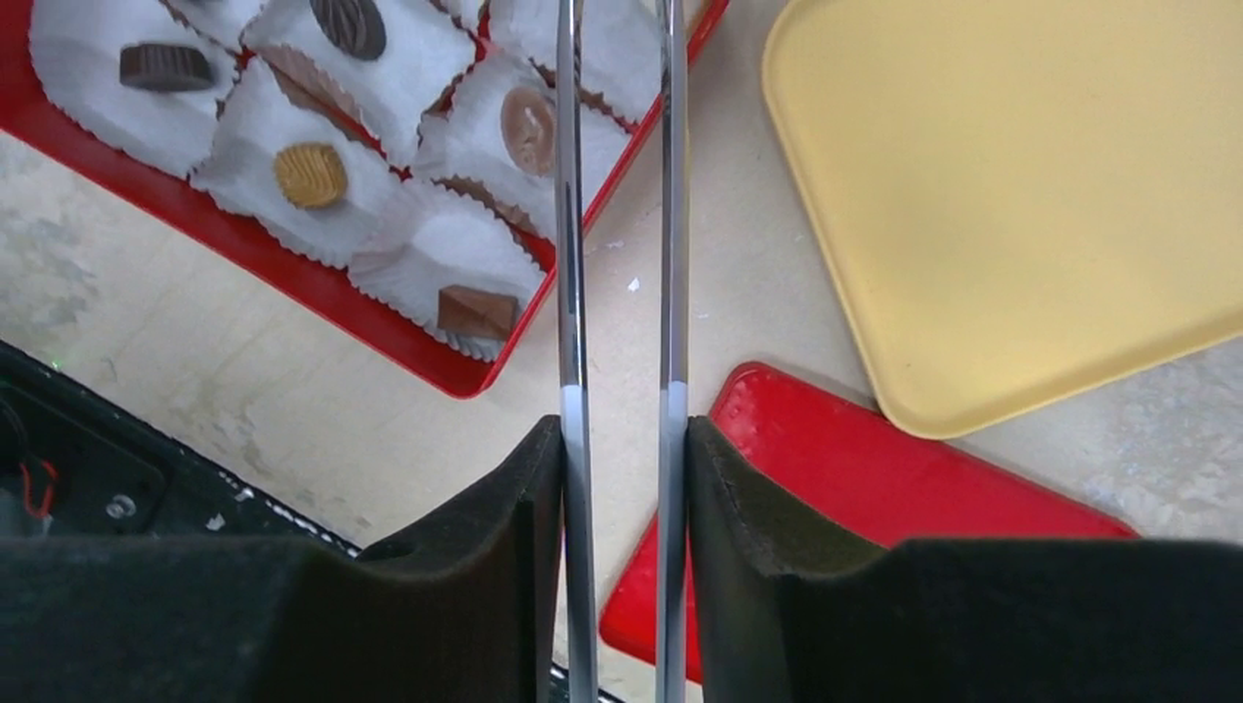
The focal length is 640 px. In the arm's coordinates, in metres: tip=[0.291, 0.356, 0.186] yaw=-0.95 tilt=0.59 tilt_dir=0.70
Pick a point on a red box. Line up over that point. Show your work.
Red box: at (37, 123)
Where the gripper would land: (646, 288)
Gap right in the picture ≈ -0.248 m
Gap up in the picture ≈ 0.074 m
Picture right, in the arm's axes = (cos(yaw), sin(yaw)) = (cos(-0.95), sin(-0.95)) = (0.582, -0.813)
Picture up, in the arm's axes = (-sin(yaw), cos(yaw)) = (0.813, 0.582)
Move = gap right × picture right + gap up × picture up = -0.248 × (0.582, -0.813) + 0.074 × (0.813, 0.582) = (-0.084, 0.245) m
Goal = tip + move = (0.291, 0.356) + (-0.084, 0.245) = (0.207, 0.601) m
Distance to move = √((-0.084)² + 0.245²) = 0.259 m
Already lined up (within 0.02 m)? 0.259 ≥ 0.02, so no
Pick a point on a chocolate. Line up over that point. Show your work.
Chocolate: at (161, 66)
Where the gripper would land: (646, 288)
Gap right in the picture ≈ -0.209 m
Gap up in the picture ≈ 0.099 m
Picture right, in the arm's axes = (cos(yaw), sin(yaw)) = (cos(-0.95), sin(-0.95)) = (0.582, -0.813)
Picture up, in the arm's axes = (-sin(yaw), cos(yaw)) = (0.813, 0.582)
Move = gap right × picture right + gap up × picture up = -0.209 × (0.582, -0.813) + 0.099 × (0.813, 0.582) = (-0.041, 0.228) m
Goal = tip + move = (0.291, 0.356) + (-0.041, 0.228) = (0.250, 0.584) m
Distance to move = √((-0.041)² + 0.228²) = 0.232 m
Already lined up (within 0.02 m)? 0.232 ≥ 0.02, so no
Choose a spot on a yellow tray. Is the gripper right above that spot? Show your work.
Yellow tray: at (1012, 131)
Where the gripper would land: (646, 288)
Gap right in the picture ≈ 0.160 m
Gap up in the picture ≈ 0.074 m
Picture right, in the arm's axes = (cos(yaw), sin(yaw)) = (cos(-0.95), sin(-0.95)) = (0.582, -0.813)
Picture up, in the arm's axes = (-sin(yaw), cos(yaw)) = (0.813, 0.582)
Move = gap right × picture right + gap up × picture up = 0.160 × (0.582, -0.813) + 0.074 × (0.813, 0.582) = (0.153, -0.087) m
Goal = tip + move = (0.291, 0.356) + (0.153, -0.087) = (0.444, 0.269) m
Distance to move = √(0.153² + (-0.087)²) = 0.176 m
Lined up (within 0.02 m)? 0.176 ≥ 0.02, so no
